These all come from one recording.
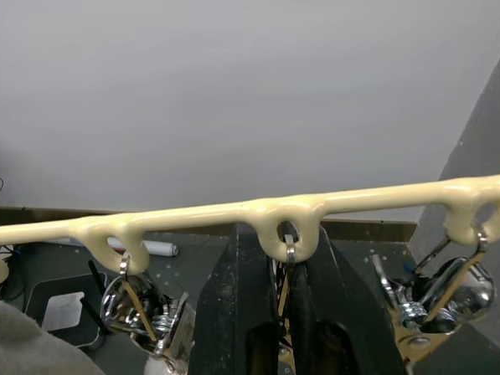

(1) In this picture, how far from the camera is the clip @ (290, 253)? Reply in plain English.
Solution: The distance between the lens and the clip @ (290, 253) is 7 cm.
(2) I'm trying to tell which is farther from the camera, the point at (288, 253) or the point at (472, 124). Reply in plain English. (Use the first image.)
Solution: For the point at (288, 253) versus the point at (472, 124), the deeper object is the point at (472, 124).
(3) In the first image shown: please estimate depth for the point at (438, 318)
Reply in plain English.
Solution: From the lens, the point at (438, 318) is about 9 cm away.
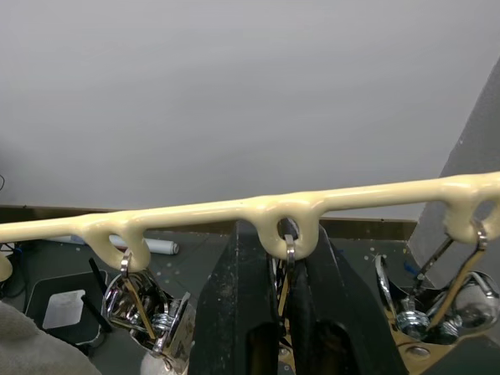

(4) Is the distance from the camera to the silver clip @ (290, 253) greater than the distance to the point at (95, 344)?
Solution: No.
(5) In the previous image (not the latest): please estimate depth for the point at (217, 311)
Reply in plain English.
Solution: The point at (217, 311) sits 6 cm from the camera.
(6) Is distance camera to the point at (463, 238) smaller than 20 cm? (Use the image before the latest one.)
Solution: Yes.
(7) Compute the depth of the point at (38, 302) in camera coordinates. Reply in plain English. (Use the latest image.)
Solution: From the lens, the point at (38, 302) is about 91 cm away.
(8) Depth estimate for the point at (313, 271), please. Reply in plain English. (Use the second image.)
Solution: From the lens, the point at (313, 271) is about 7 cm away.
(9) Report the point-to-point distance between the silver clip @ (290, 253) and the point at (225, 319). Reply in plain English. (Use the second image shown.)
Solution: A string stretched from the silver clip @ (290, 253) to the point at (225, 319) would measure 2 cm.
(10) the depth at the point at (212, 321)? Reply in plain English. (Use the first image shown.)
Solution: Relative to the camera, the point at (212, 321) sits at a depth of 6 cm.
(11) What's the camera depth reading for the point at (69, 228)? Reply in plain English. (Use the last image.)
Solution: The point at (69, 228) lies at roughly 8 cm from the camera.
